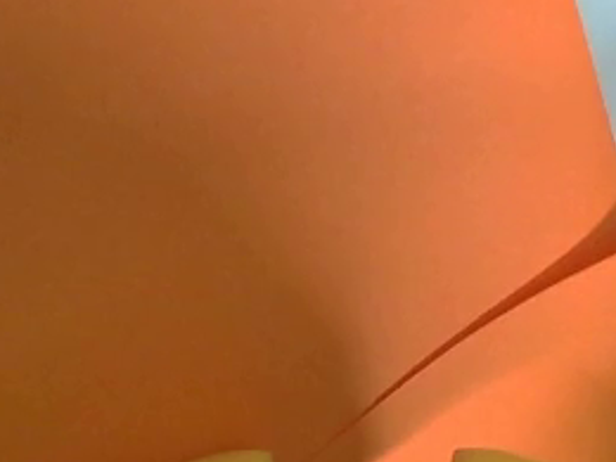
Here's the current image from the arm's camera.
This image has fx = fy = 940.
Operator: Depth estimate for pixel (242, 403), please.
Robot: 3 in or so.
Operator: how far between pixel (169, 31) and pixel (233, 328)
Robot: That's roughly 1 in.
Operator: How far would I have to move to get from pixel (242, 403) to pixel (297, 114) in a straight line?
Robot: I'd say 1 in.
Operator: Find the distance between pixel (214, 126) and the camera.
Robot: Around 3 in.
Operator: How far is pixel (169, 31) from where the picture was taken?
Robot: Around 3 in.
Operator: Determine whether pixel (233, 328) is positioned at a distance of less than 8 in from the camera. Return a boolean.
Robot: true
